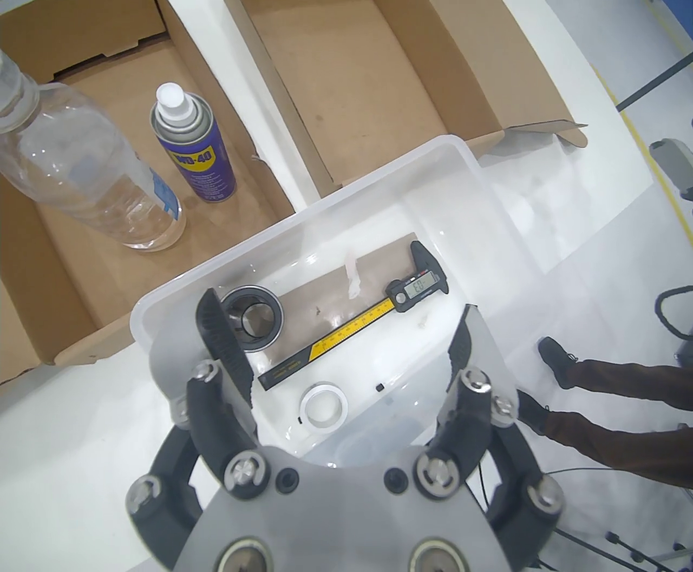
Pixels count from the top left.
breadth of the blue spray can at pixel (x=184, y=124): 4 centimetres
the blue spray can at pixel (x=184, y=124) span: 11 centimetres
